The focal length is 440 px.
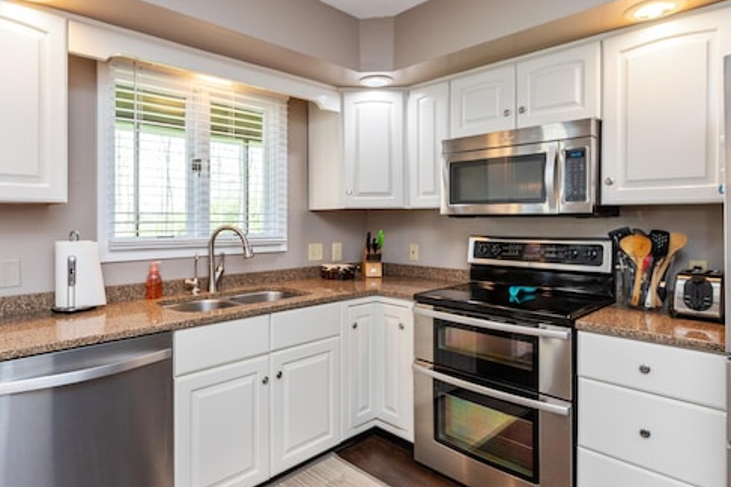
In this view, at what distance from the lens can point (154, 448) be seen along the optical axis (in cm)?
168

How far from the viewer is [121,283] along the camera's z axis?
6.93ft

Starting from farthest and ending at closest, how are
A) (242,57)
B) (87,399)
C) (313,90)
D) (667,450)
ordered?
(313,90) > (242,57) > (667,450) > (87,399)

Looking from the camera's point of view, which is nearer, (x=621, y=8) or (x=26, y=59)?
(x=26, y=59)

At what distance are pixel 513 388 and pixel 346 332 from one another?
0.88 m

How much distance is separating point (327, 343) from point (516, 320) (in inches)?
37.4

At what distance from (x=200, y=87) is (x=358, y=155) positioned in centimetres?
105

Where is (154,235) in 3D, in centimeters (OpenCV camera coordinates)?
(-112, -4, 223)

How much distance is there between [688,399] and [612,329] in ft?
1.00

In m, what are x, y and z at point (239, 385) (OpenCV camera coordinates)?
(-0.57, 0.63, 1.98)

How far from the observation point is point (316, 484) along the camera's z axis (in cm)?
223

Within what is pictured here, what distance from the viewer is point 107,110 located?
201 cm

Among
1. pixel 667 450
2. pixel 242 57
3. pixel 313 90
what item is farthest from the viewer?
pixel 313 90

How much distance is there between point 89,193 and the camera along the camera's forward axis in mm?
1982

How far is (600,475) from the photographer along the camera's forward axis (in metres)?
1.92

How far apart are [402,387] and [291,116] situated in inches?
72.2

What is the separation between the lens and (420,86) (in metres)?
2.78

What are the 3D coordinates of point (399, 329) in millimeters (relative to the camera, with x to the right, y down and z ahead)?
(177, 480, 2547)

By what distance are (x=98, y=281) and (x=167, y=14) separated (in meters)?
1.21

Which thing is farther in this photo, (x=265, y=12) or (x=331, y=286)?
(x=331, y=286)

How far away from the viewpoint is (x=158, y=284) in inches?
87.1

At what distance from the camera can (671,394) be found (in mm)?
1748
